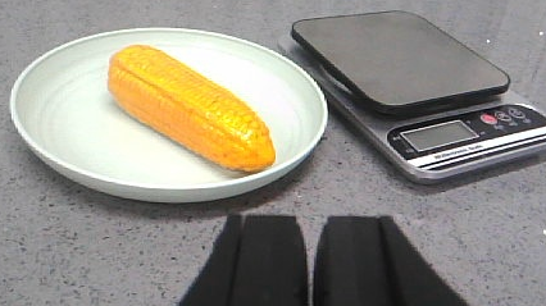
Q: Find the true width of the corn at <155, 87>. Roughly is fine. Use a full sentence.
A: A grasp on the corn at <155, 87> requires a jaw opening of about 0.04 meters.
